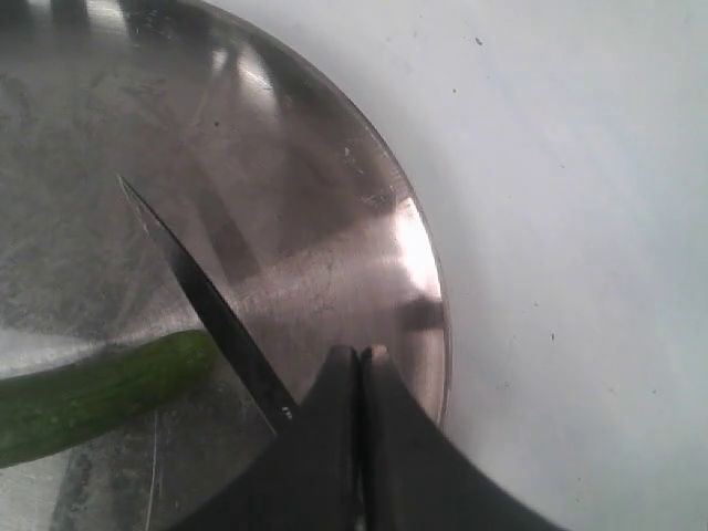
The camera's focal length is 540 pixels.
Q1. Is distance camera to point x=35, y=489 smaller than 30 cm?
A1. Yes.

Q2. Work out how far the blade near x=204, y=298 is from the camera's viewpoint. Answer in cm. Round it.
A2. 20 cm.

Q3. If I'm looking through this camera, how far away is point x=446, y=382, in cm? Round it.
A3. 22 cm.

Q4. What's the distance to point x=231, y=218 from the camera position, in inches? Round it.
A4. 8 in.

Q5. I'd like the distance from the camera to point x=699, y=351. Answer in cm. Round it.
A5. 28 cm.

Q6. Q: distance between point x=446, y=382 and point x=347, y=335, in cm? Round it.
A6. 4 cm.

